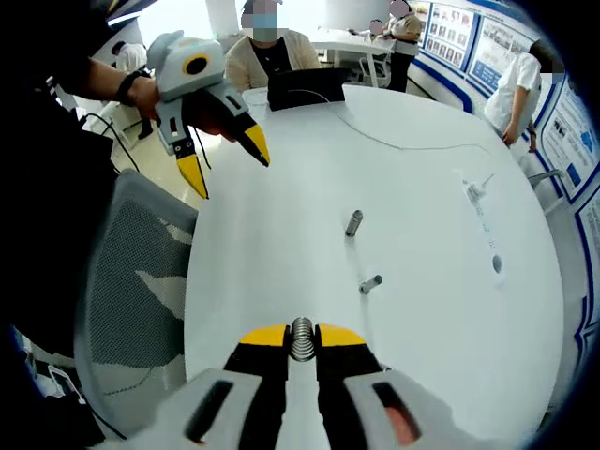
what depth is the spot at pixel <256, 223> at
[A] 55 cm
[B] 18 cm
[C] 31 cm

[C]

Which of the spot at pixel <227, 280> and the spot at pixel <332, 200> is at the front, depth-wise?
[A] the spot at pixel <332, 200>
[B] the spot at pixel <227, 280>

[B]

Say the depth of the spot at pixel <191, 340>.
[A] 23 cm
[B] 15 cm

[A]

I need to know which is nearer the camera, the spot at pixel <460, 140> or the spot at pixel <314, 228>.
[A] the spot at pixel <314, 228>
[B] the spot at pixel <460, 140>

[A]

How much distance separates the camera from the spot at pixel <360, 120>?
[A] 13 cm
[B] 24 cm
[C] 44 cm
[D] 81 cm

[C]

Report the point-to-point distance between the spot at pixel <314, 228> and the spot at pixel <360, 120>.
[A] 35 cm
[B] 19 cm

[A]

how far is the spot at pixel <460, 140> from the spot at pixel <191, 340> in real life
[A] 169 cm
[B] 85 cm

[B]

